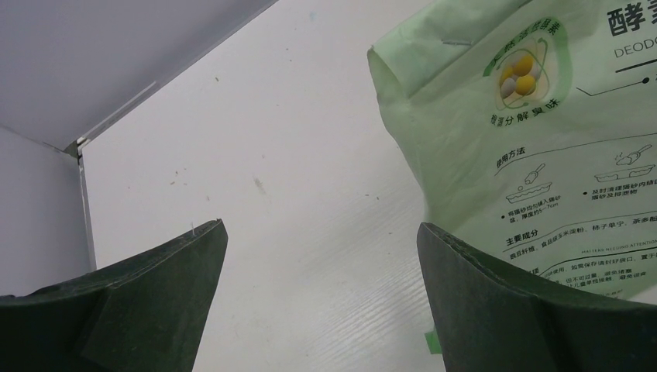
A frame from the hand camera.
For the scoop at pixel (x=626, y=162) to end up at the bag at pixel (x=516, y=84), does it shift right or left?
left

Which vertical direction in the frame gets the bag at pixel (x=516, y=84) over to the scoop at pixel (x=626, y=162)?
down

